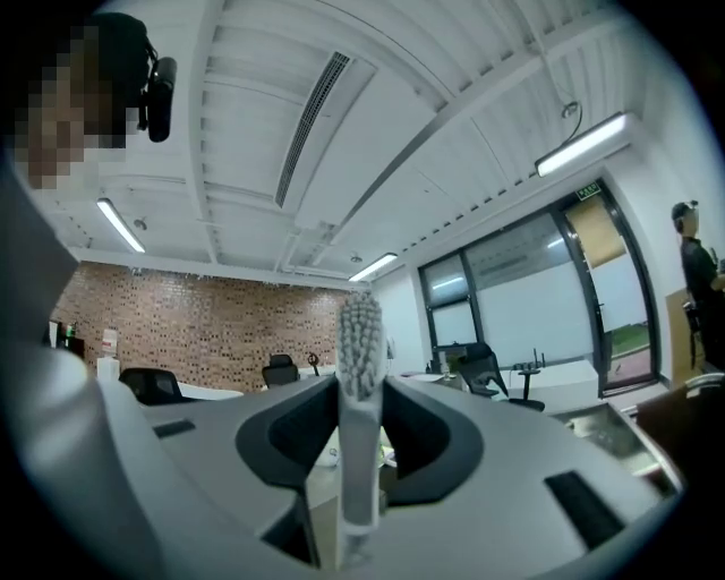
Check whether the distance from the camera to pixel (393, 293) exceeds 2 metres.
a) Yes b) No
a) Yes
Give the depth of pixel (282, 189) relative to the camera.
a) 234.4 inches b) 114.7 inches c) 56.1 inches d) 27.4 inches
c) 56.1 inches
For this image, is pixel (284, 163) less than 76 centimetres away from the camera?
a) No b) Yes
a) No
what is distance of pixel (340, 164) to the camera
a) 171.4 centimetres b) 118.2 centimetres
b) 118.2 centimetres
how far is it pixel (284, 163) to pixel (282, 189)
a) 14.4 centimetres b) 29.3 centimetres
b) 29.3 centimetres
